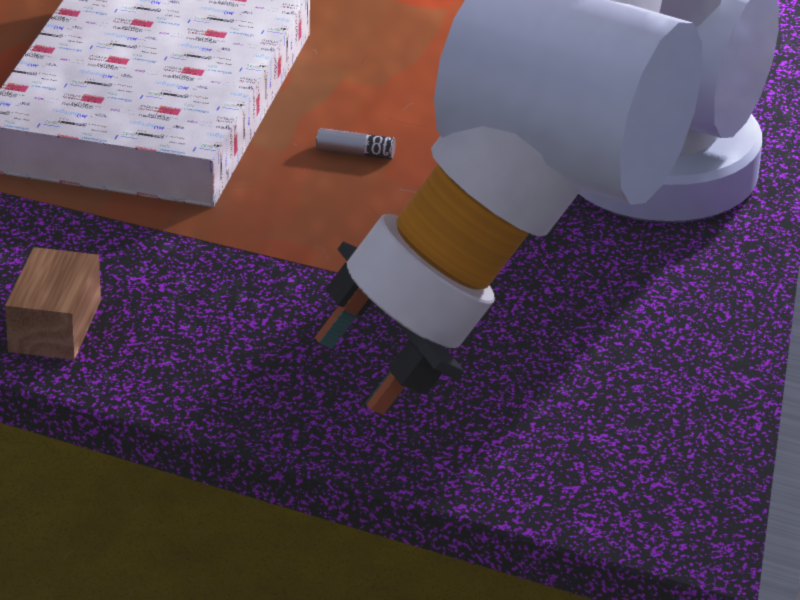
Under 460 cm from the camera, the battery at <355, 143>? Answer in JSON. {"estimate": true}
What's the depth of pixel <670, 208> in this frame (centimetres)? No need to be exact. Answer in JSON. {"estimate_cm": 185}
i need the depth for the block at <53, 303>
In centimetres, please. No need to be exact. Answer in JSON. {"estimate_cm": 171}
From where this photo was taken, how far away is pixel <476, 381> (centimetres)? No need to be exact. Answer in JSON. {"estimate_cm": 171}
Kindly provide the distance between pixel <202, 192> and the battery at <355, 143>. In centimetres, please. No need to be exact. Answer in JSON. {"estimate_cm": 11}
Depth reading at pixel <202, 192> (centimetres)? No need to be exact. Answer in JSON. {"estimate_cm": 186}
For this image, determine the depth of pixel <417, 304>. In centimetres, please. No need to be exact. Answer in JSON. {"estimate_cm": 152}
